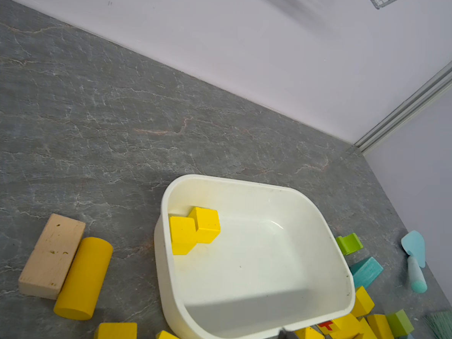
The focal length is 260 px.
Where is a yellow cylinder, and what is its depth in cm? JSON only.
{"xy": [75, 306], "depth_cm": 20.1}
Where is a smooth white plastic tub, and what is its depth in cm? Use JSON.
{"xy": [257, 283], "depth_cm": 33.2}
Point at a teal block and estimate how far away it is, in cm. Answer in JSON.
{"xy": [366, 270], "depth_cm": 42.0}
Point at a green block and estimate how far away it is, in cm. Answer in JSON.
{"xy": [400, 322], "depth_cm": 39.6}
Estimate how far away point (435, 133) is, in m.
0.69
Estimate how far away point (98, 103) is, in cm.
36.3
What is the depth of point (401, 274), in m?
0.53
